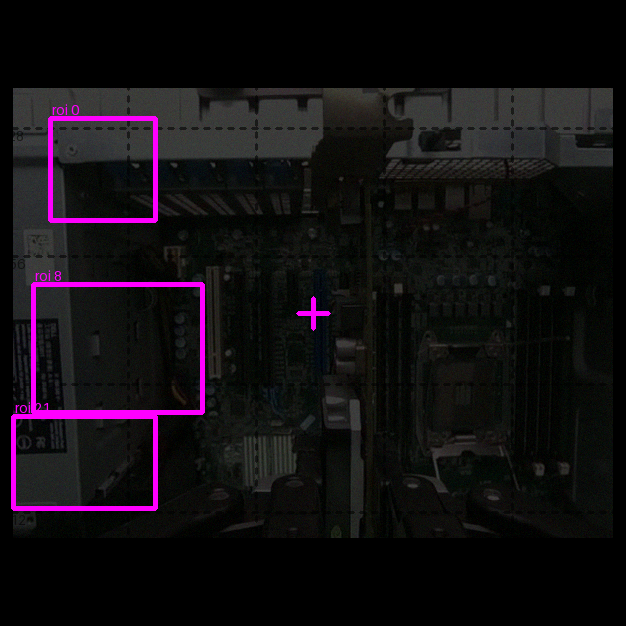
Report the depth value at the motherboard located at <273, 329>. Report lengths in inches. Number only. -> 14.1
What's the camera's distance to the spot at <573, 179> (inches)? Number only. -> 11.4
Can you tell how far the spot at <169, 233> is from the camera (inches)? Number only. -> 13.9
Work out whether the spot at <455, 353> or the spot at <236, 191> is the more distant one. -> spot at <455, 353>
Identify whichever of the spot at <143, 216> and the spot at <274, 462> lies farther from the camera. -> spot at <274, 462>
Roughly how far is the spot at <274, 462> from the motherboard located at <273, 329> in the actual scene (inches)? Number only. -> 4.2
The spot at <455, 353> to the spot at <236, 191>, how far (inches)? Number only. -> 8.6
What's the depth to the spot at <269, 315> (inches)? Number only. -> 13.9
